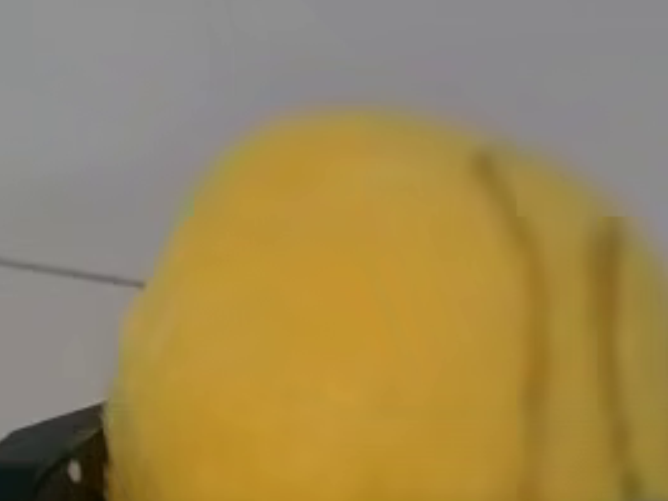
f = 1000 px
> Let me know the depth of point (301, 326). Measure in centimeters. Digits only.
7.9
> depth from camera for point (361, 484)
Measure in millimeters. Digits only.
70
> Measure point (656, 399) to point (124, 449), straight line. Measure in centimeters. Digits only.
4.2
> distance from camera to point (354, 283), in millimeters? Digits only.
82
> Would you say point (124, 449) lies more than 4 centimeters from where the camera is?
Yes
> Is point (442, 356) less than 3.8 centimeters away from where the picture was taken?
No
